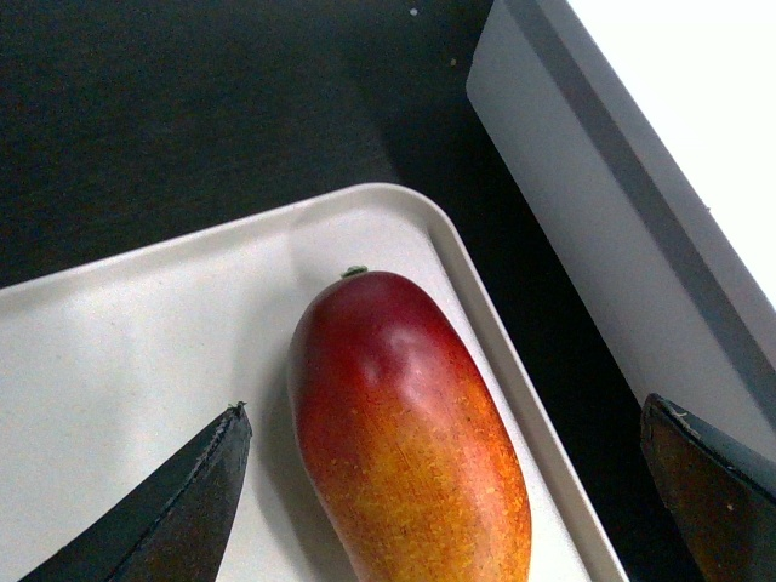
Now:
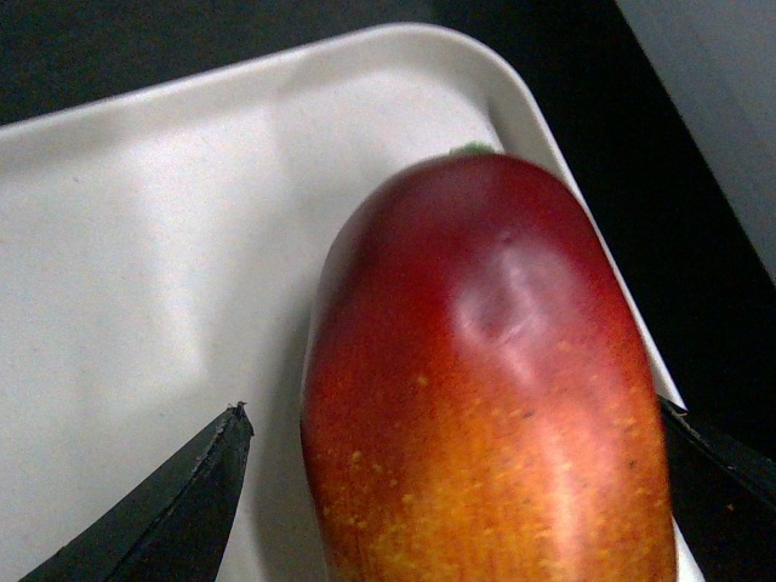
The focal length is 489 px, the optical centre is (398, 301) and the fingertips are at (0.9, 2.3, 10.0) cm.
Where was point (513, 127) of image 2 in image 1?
[443, 243]
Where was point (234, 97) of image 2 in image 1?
[263, 230]
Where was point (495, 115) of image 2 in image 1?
[432, 235]
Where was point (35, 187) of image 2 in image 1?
[133, 287]
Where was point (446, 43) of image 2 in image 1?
[398, 193]
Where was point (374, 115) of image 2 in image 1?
[354, 237]
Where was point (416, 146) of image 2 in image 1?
[380, 256]
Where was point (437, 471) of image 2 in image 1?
[374, 453]
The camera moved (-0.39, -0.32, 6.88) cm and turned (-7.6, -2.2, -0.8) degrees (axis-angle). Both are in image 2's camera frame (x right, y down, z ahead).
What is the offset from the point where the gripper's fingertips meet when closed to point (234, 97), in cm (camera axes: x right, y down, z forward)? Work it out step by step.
In image 1: (263, 230)
Lens distortion: small
Corrected for the turn = (263, 230) rotated by (7.6, 2.2, 0.8) degrees = (281, 161)
Shift in y = 161 - 97 = 64 px
Pixels from centre = 161 - 301 = -140 px
Depth = (focal length * move down - pixels from centre * move ahead) / shift = (489 * (-0.32) - (-140) * 6.88) / 64 = (-156.48 - (-963.2)) / 64 = 806.72 / 64 = 12.6 cm
Right of the camera = (x - centre x) * depth / focal length = (234 - 398) * 12.6 / 489 = -4.2 cm
Down from the camera = (y - centre y) * depth / focal length = (97 - 301) * 12.6 / 489 = -5.3 cm
From the fingertips = (right, down, depth) - fingertips = (-4.2, -5.3, 12.6) - (0.9, 2.3, 10.0) = (-5.1, -7.6, 2.6) cm
Between the fingers? no
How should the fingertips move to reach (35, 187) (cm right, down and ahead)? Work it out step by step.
In image 1: (133, 287)
Lens distortion: small
Corrected for the turn = (133, 287) rotated by (7.6, 2.2, 0.8) degrees = (154, 219)
Shift in x = 154 - 35 = 119 px
Pixels from centre = 154 - 398 = -244 px
Depth = (focal length * move right - pixels from centre * move ahead) / shift = (489 * (-0.39) - (-244) * 6.88) / 119 = (-190.71 - (-1678.72)) / 119 = 1488.01 / 119 = 12.5 cm
Right of the camera = (x - centre x) * depth / focal length = (35 - 398) * 12.5 / 489 = -9.3 cm
Down from the camera = (y - centre y) * depth / focal length = (187 - 301) * 12.5 / 489 = -2.9 cm
From the fingertips = (right, down, depth) - fingertips = (-9.3, -2.9, 12.5) - (0.9, 2.3, 10.0) = (-10.2, -5.2, 2.5) cm
Between the fingers? no
